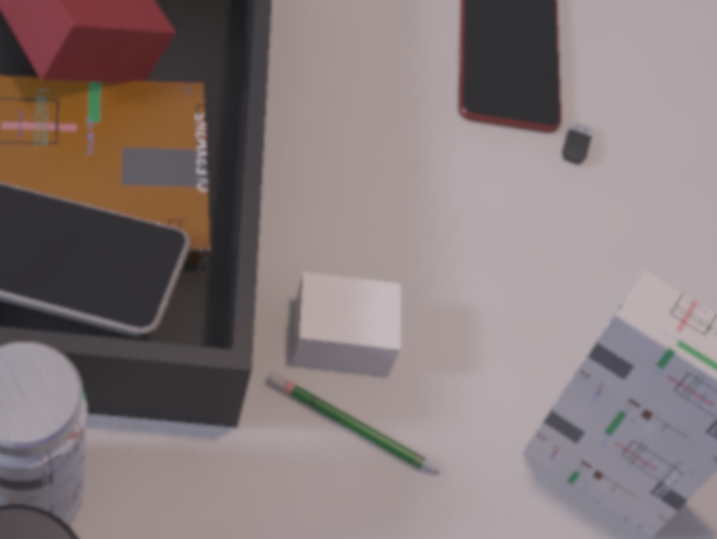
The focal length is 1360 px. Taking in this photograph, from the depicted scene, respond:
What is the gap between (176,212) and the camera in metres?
0.857

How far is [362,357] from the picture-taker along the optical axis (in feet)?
2.753

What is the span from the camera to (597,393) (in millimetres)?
761

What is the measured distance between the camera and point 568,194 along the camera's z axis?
3.145 feet

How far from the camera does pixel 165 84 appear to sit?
909 millimetres

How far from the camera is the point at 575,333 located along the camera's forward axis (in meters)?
0.899

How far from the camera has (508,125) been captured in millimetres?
977
